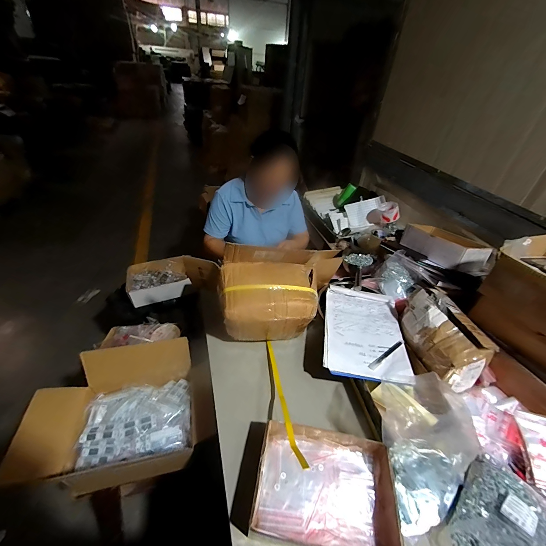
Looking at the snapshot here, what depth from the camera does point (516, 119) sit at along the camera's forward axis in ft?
2.701

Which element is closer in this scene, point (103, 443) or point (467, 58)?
point (103, 443)

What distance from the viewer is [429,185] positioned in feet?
3.829

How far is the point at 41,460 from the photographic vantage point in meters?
0.644

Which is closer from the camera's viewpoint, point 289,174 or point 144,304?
point 289,174

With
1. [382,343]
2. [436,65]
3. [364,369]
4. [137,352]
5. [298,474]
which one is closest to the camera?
[298,474]

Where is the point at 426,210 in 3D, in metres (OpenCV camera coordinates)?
(0.675, -0.273, 1.173)

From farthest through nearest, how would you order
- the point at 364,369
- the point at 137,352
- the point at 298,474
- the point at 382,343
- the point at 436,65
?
the point at 436,65 > the point at 137,352 > the point at 382,343 > the point at 364,369 > the point at 298,474

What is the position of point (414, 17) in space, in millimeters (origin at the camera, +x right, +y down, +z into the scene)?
(573, -1037, 1087)

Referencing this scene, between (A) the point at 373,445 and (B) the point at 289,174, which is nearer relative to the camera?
(A) the point at 373,445

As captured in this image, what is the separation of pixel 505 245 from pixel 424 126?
734 millimetres

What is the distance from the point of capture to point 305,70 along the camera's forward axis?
230.1 centimetres

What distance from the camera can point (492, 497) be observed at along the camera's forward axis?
491 millimetres

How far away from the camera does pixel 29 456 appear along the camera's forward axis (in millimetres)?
639

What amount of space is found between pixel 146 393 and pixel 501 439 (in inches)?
37.11

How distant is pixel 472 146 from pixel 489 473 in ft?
3.254

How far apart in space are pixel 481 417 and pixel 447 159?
0.913 meters

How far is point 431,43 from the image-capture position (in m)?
1.040

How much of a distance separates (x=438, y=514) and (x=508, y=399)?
1.233ft

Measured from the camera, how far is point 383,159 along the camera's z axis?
141.2cm

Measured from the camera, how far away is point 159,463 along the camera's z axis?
725mm

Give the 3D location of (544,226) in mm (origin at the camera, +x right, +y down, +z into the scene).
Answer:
(776, -132, 764)

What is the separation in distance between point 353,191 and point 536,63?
2.589 feet
